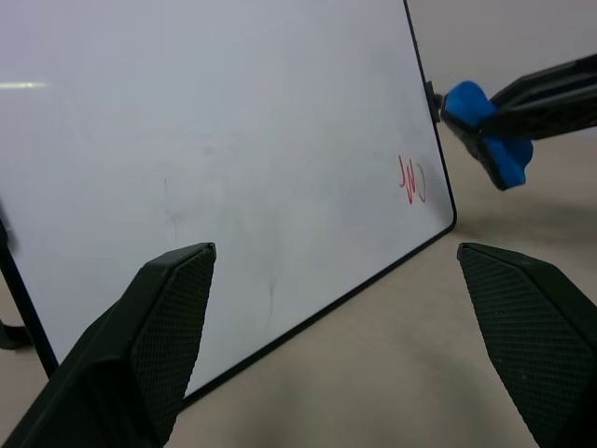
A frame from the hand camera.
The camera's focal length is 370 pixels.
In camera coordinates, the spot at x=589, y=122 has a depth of 18.1 cm.
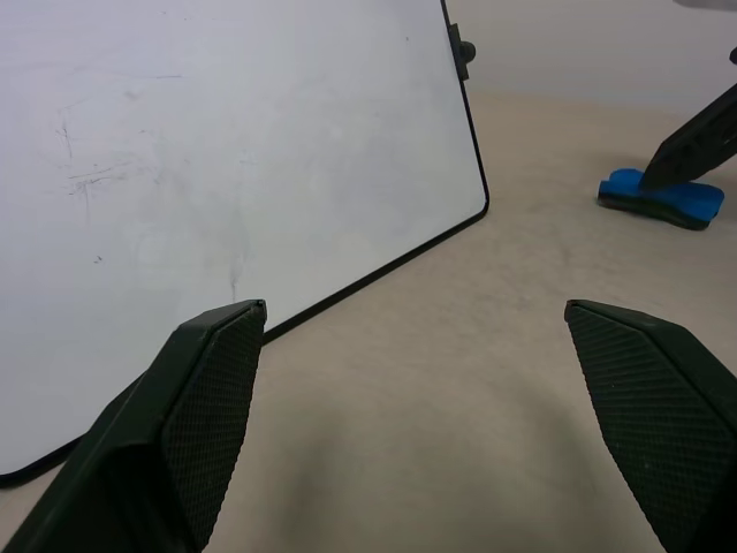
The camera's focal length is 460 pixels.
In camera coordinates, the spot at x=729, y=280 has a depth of 22.1 cm.
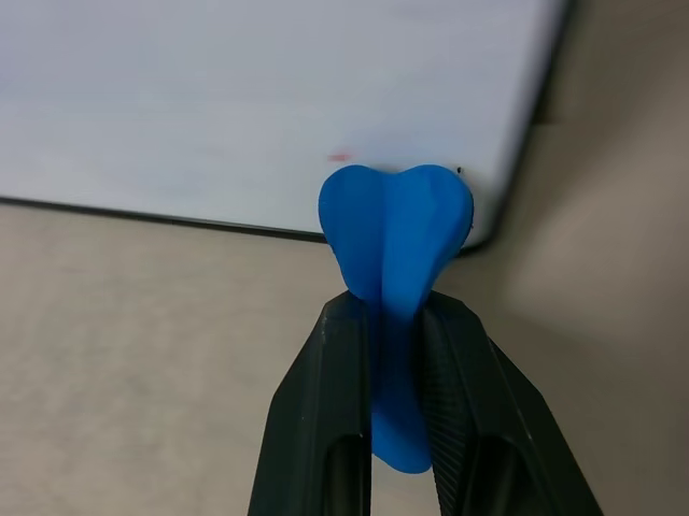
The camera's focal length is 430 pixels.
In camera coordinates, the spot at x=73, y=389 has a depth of 13.3 cm.
